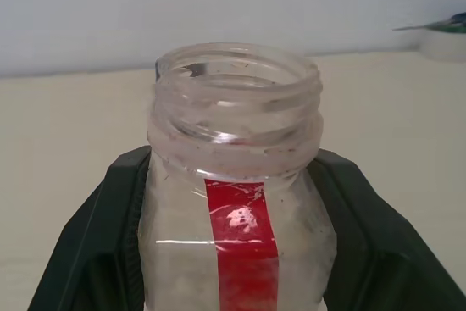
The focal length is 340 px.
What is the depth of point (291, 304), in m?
0.067
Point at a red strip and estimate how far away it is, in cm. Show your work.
Position in the image: (247, 253)
Opposite edges: (217, 256), (276, 249)
Size in pixels = √((276 - 217)² + (256 - 249)²) = 59 px
True size ≈ 1.1 cm
Distance = focal length × true size / size in pixels = 340 × 1.1 / 59 = 6.3 cm
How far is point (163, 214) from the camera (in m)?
0.068
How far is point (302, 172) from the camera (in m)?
0.076
